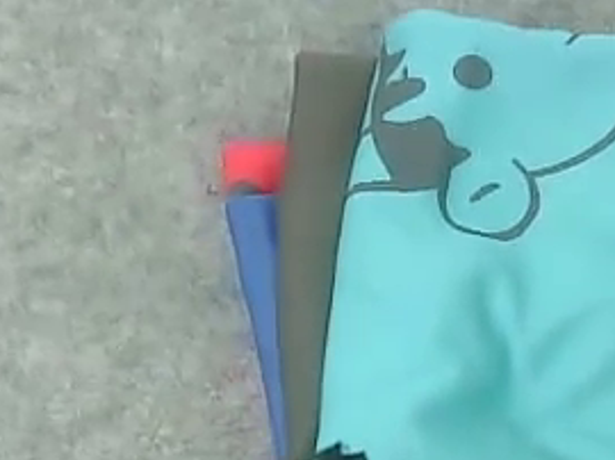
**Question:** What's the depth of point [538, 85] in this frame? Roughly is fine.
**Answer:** 0.28 m

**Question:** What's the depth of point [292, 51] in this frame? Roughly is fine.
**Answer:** 0.35 m

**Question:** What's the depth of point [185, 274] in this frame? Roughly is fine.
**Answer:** 0.34 m

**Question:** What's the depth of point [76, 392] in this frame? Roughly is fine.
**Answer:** 0.33 m

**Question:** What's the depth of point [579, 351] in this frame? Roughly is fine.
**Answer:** 0.26 m

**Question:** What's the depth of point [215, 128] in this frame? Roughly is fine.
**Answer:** 0.35 m

